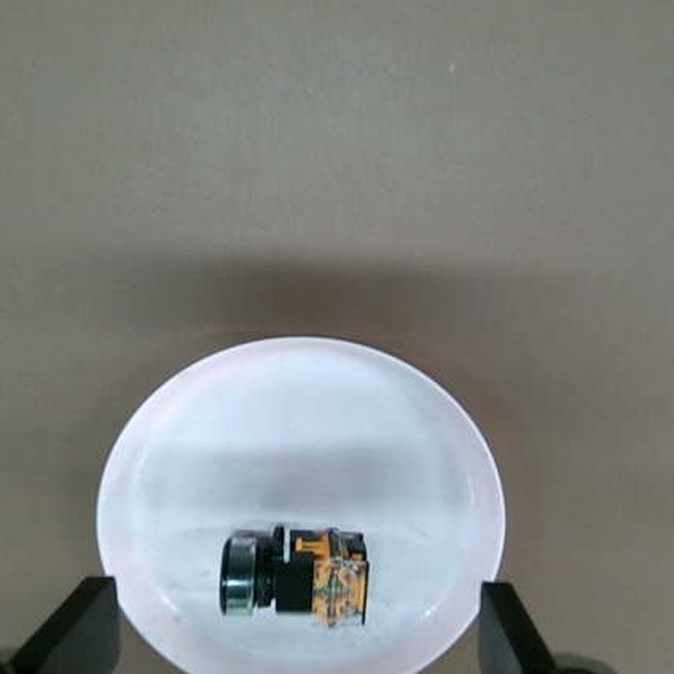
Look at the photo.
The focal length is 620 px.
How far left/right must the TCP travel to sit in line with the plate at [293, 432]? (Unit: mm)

Left: 12 mm

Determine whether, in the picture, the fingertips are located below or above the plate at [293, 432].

Below

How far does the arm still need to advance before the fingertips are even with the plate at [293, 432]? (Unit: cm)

Approx. 12.3 cm

